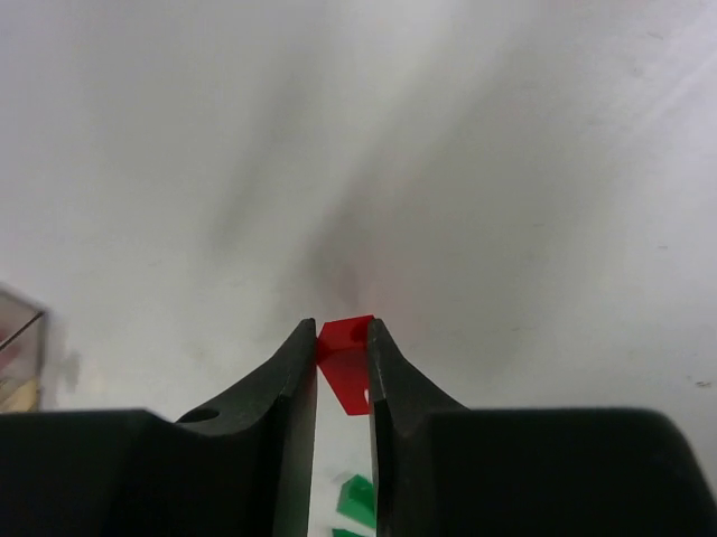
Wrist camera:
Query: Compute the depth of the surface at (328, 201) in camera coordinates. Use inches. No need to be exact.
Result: 6
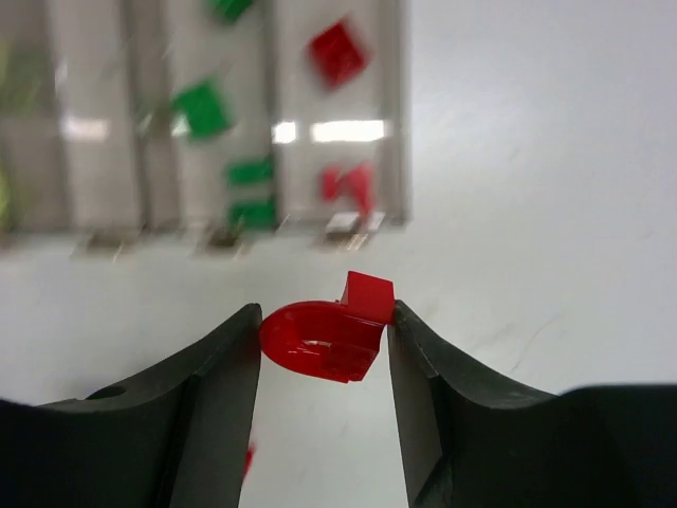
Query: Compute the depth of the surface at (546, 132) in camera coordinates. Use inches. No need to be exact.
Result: 12
